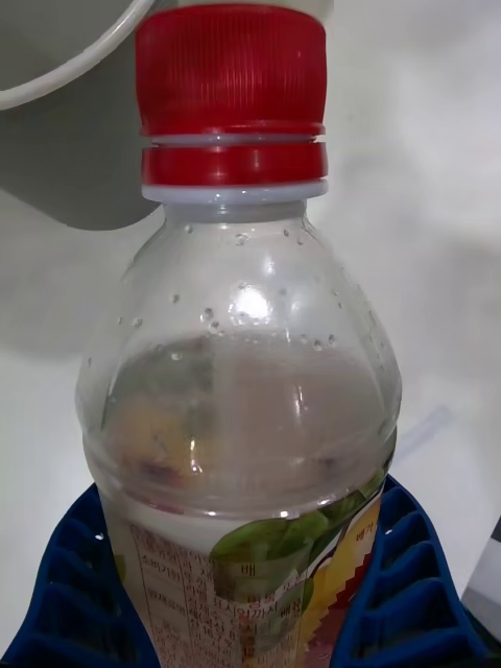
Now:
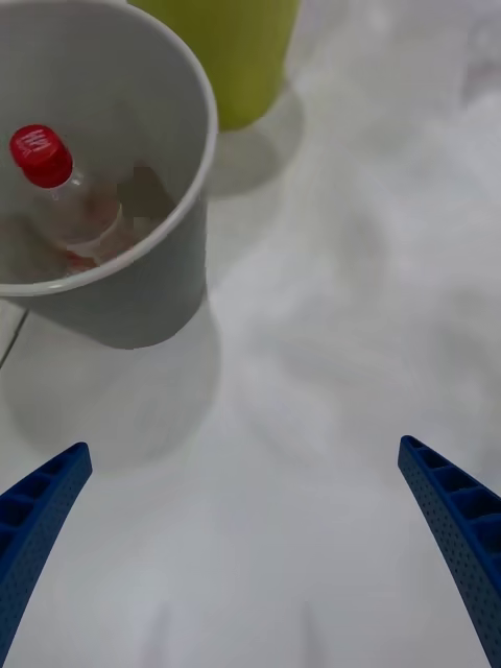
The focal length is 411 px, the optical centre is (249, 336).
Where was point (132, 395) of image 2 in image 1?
[78, 280]
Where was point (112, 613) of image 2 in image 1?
[33, 493]
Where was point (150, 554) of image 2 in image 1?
[78, 445]
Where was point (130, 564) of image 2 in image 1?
[56, 451]
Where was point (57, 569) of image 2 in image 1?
out of view
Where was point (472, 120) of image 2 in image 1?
out of view
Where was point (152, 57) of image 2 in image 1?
out of view
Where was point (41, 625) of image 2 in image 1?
out of view
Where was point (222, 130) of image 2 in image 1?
out of view
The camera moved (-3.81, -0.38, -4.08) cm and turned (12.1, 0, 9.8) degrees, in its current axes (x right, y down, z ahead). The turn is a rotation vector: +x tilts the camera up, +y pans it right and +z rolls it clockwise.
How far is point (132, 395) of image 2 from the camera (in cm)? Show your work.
In image 1: (78, 280)
Lens distortion: small
Without the rotation = (78, 280) rotated by (-12.1, 0, -9.8) degrees = (78, 397)
Disparity in x = 78 − 132 = -54 px
Pixels from centre = 78 − 249 = -171 px
Depth = (focal length × move right − pixels from centre × move ahead) ÷ disparity = (411 × (-3.81) − (-171) × (-4.08)) ÷ (-54) = (-1565.91 − 697.68) ÷ (-54) = -2263.59 ÷ (-54) = 41.9 cm
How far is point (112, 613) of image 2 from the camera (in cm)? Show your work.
In image 1: (33, 493)
Lens distortion: small
Without the rotation = (33, 493) rotated by (-12.1, 0, -9.8) degrees = (48, 644)
Disparity in x = 48 − 112 = -64 px
Pixels from centre = 48 − 249 = -201 px
Depth = (focal length × move right − pixels from centre × move ahead) ÷ disparity = (411 × (-3.81) − (-201) × (-4.08)) ÷ (-64) = (-1565.91 − 820.08) ÷ (-64) = -2385.99 ÷ (-64) = 37.3 cm
